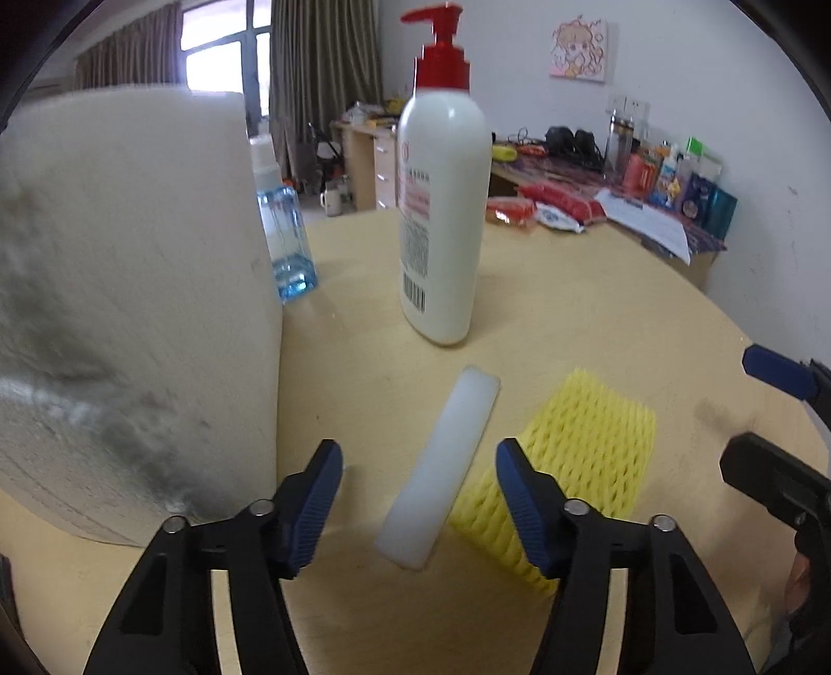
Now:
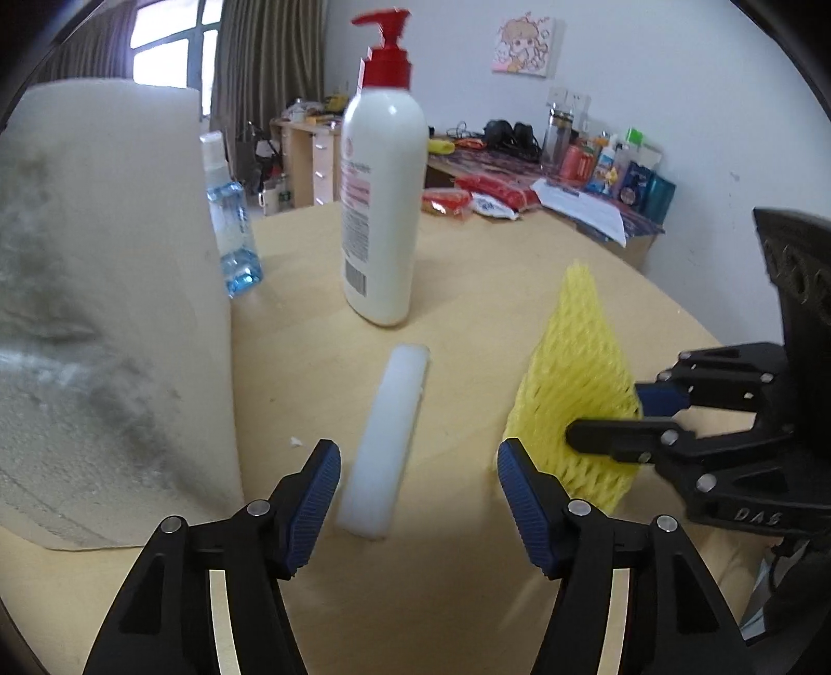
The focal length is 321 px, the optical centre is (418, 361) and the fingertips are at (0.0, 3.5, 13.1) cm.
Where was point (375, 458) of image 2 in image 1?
[422, 488]
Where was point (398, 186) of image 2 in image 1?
[458, 195]
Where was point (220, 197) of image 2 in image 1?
[273, 201]
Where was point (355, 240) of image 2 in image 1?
[413, 252]
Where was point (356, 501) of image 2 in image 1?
[397, 528]
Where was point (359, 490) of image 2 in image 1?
[402, 518]
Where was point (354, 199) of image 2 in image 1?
[412, 209]
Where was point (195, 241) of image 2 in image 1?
[237, 252]
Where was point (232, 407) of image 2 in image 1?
[275, 423]
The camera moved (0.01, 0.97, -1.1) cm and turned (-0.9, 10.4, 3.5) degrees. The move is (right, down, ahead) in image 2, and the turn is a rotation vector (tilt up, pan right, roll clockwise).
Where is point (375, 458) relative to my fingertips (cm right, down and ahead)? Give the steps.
Match in image 1: (422, 488)
Lens distortion: too large to triangulate
Depth ~ 13.6 cm
Right of the camera ~ -1.9 cm
Down from the camera ~ 4.3 cm
Offset = (right, down, depth) - fingertips = (-1.9, 4.3, 13.6) - (0.0, 3.5, 13.1) = (-1.9, 0.8, 0.5) cm
If I closed now, would that point be between the fingertips? yes
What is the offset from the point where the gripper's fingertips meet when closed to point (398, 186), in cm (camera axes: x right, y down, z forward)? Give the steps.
Match in image 1: (458, 195)
Lens distortion: too large to triangulate
Depth ~ 14.4 cm
Right of the camera ~ -1.0 cm
Down from the camera ~ -8.8 cm
Offset = (right, down, depth) - fingertips = (-1.0, -8.8, 14.4) - (0.0, 3.5, 13.1) = (-1.0, -12.3, 1.3) cm
If I closed now, would that point be between the fingertips? no
